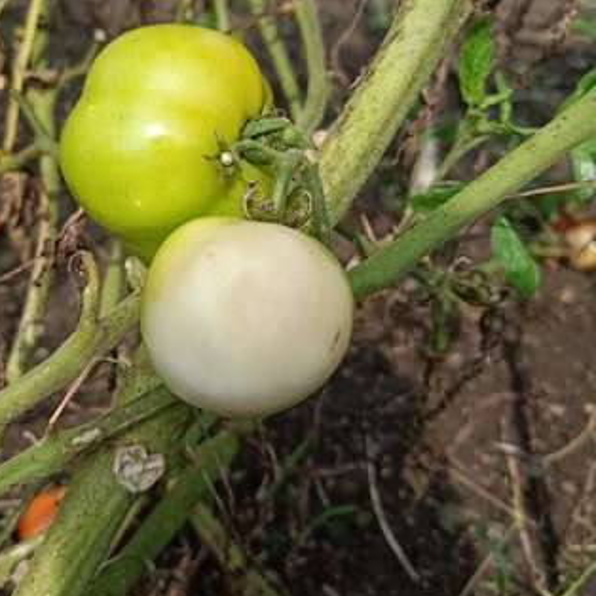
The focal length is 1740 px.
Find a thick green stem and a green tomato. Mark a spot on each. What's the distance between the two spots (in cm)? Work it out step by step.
Thick green stem: pixel (42, 460), depth ≈ 51.3 cm
Green tomato: pixel (162, 131), depth ≈ 52.5 cm
Offset across the image ≈ 10.4 cm
Depth offset = 52.5 - 51.3 = 1.2 cm
Total distance = sqrt(offset across the image^2 + depth offset^2) = sqrt(10.4^2 + 1.2^2) = 10.5 cm
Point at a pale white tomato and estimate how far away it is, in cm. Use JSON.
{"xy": [245, 316], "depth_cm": 44.4}
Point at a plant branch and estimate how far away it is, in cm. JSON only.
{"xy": [55, 589], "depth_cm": 50.8}
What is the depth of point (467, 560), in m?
0.978
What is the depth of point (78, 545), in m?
0.511
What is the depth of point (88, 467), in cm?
51.7
